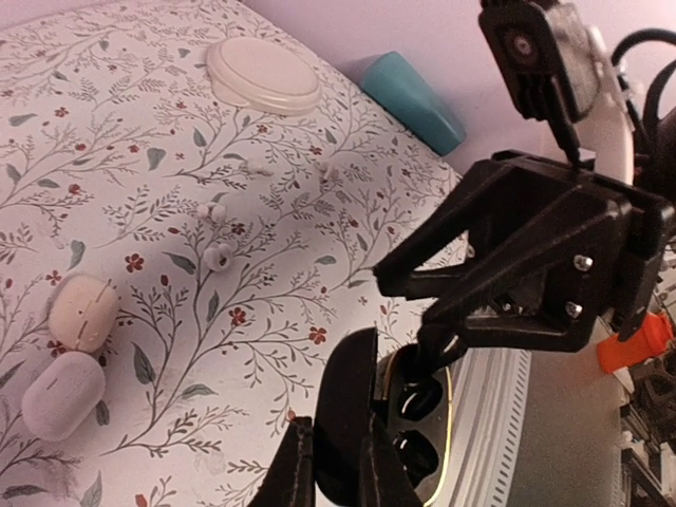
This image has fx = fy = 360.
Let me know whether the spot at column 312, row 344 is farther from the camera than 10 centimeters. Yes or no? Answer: Yes
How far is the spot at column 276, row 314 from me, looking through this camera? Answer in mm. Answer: 303 millimeters
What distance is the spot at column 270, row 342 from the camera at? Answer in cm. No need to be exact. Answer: 29 centimeters
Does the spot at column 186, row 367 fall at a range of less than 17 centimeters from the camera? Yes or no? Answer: No
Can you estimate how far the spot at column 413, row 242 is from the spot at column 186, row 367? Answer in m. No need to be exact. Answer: 0.19 meters
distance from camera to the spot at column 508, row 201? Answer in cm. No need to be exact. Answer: 15 centimeters
